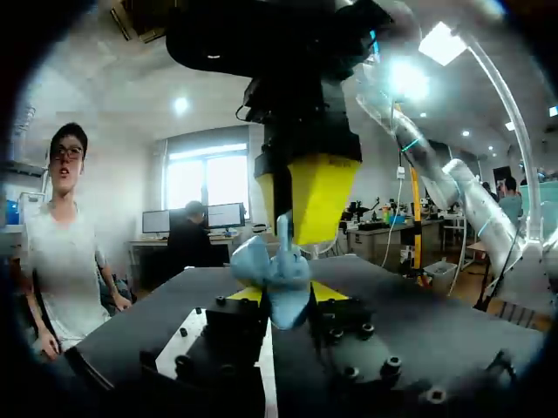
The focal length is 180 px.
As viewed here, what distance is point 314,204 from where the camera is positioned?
67mm

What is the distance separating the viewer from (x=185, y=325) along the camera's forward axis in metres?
0.237

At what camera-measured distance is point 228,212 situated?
2.438 meters

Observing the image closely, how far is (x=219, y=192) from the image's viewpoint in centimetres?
284.9

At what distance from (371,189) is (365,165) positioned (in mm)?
434

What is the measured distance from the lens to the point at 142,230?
2242 mm

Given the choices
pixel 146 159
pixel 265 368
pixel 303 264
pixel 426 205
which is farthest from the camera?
pixel 146 159

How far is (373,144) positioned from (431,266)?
2339mm

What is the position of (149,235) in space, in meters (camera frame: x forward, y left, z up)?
(2.257, 2.143, -0.353)

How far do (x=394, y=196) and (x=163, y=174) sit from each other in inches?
160.86

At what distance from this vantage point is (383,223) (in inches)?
63.82

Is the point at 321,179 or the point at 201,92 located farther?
the point at 201,92

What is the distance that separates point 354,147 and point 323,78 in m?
0.035

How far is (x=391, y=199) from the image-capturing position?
232.1 centimetres

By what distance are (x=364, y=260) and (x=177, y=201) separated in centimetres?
308.7

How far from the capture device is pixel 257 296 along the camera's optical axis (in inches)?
3.64

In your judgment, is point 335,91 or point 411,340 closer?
point 335,91

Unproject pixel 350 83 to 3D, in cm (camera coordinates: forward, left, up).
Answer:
(198.7, -88.0, 181.9)

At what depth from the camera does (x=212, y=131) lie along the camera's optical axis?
2753 millimetres

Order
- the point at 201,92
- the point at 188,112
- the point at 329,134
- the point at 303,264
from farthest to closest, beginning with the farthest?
1. the point at 188,112
2. the point at 201,92
3. the point at 303,264
4. the point at 329,134

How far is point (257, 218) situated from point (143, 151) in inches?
95.49

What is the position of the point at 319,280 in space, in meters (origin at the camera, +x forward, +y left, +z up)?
(0.464, -0.087, -0.182)

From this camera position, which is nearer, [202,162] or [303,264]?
[303,264]
